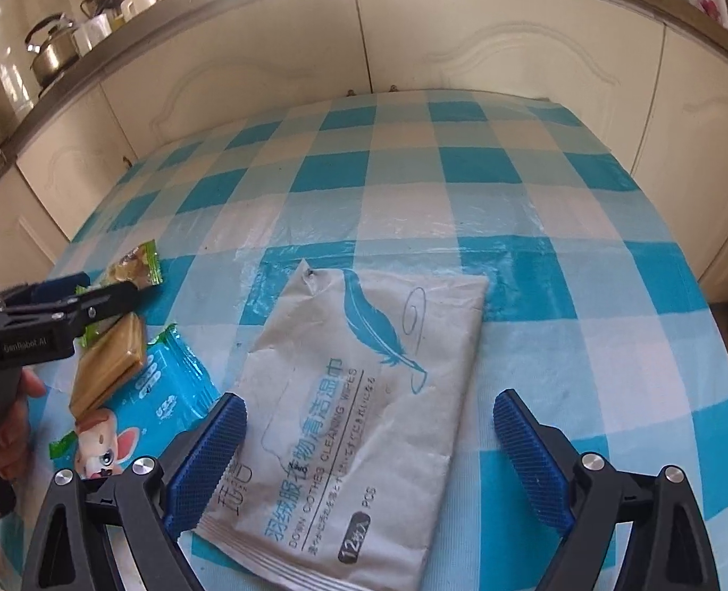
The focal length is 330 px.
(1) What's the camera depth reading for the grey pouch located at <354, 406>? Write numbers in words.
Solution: Eleven centimetres.
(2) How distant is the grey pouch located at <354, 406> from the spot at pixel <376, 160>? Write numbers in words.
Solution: Nineteen centimetres.
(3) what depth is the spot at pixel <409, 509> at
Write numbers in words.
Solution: Nine centimetres.
